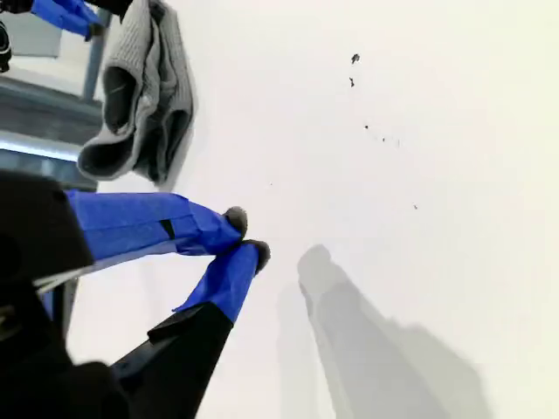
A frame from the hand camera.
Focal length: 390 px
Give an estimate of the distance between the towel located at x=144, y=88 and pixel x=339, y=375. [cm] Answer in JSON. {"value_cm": 25}
